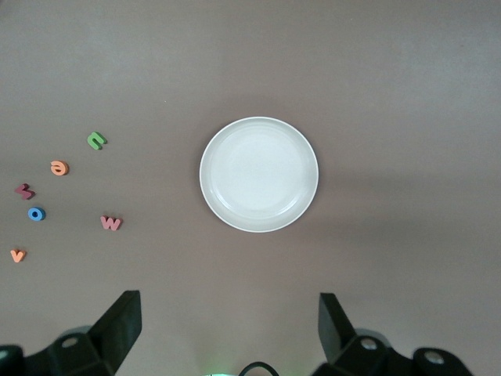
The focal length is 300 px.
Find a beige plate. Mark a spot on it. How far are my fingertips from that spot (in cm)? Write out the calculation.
Where the fingertips would meet: at (232, 299), depth ~ 16.4 cm
Beige plate: at (260, 174), depth ~ 52.6 cm
Forward = object depth - fingertip depth = 52.6 - 16.4 = 36.2 cm
Right of the fingertips ~ 2.4 cm
Down from the fingertips ~ -8.6 cm
Total distance = sqrt(forward**2 + right**2 + down**2) = sqrt(36.2**2 + 2.4**2 + (-8.6)**2) = 37.3 cm
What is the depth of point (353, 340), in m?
0.109
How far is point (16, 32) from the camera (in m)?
0.472
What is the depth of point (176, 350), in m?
0.636
